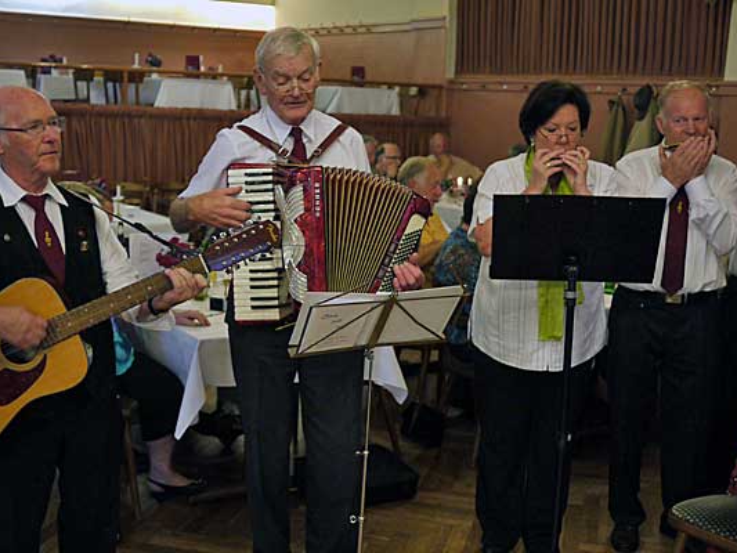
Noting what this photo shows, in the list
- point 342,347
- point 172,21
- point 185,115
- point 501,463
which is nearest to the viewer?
point 342,347

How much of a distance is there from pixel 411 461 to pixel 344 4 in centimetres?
1083

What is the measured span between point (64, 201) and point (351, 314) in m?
0.84

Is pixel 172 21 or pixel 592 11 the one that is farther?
pixel 172 21

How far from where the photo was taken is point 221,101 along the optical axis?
10.5 m

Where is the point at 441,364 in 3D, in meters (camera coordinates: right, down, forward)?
(0.38, 0.46, 4.63)

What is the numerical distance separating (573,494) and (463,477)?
0.49 meters

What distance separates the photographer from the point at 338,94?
11127 mm

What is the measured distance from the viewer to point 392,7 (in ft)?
42.5

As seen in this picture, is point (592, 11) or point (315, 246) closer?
point (315, 246)

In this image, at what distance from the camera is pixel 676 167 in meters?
2.98

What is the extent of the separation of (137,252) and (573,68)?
7801mm

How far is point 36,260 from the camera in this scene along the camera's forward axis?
2.26 m

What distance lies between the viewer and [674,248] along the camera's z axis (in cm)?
308

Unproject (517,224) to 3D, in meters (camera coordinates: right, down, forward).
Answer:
(0.42, -0.15, 2.52)

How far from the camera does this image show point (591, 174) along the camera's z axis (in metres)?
2.92

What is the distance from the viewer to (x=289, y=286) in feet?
7.84

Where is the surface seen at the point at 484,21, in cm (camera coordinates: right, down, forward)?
(151, -331, 1151)

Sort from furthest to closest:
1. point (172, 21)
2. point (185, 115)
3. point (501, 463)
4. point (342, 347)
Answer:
1. point (172, 21)
2. point (185, 115)
3. point (501, 463)
4. point (342, 347)

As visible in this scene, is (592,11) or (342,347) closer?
(342,347)

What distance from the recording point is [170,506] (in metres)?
3.74

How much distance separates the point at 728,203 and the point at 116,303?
2117 mm

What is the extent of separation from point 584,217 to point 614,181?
0.59 meters
